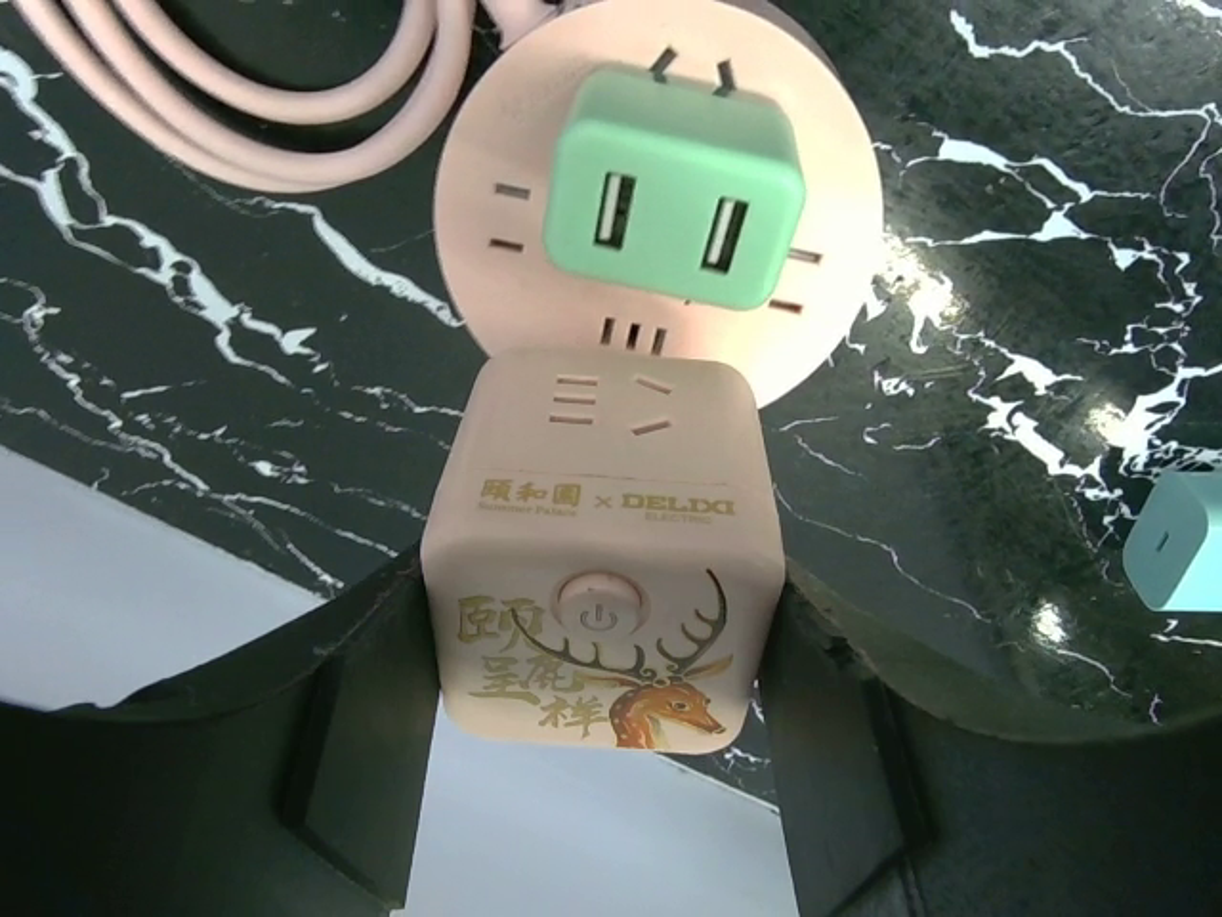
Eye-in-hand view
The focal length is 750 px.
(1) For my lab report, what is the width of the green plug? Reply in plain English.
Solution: From the image, the width of the green plug is estimated at 39 millimeters.
